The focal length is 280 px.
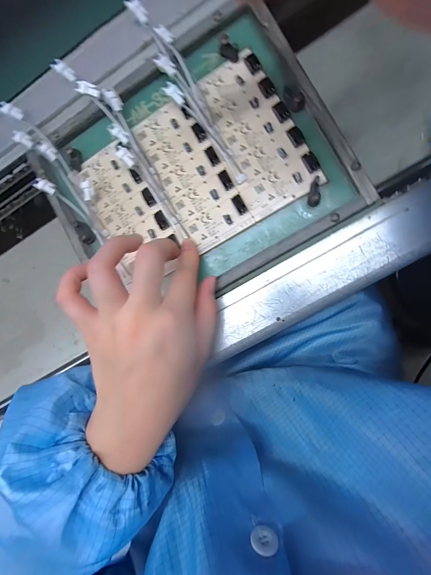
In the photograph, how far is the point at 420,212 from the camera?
0.201 m

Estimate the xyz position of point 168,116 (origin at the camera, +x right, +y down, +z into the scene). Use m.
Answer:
(-0.041, -0.149, 0.241)

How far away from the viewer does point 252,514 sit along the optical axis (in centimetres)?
21.9

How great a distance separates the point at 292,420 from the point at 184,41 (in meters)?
0.359

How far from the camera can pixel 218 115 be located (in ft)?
0.775

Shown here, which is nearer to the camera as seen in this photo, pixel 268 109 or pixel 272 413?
pixel 268 109

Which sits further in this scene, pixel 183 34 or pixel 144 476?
pixel 183 34

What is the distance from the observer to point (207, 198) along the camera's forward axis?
0.238m

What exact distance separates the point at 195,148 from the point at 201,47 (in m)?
0.085

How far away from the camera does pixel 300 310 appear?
219 mm

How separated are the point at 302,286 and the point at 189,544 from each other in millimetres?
209

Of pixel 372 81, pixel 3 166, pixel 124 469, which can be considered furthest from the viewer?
pixel 372 81

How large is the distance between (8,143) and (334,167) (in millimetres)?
294

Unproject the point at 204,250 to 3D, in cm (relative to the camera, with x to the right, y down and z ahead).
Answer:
(-1.0, -3.2, 23.9)

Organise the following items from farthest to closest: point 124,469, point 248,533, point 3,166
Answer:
point 3,166
point 248,533
point 124,469

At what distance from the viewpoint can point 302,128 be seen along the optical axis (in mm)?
223

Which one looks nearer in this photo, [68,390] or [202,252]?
[68,390]

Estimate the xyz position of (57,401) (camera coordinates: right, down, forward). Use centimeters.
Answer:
(-10.7, 7.7, 18.6)

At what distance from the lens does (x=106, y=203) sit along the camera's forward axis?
0.254 metres

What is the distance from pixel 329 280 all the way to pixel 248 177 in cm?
10.7

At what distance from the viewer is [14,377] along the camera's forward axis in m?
0.417

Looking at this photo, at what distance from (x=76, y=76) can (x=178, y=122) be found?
0.314 ft

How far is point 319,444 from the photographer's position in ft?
0.821
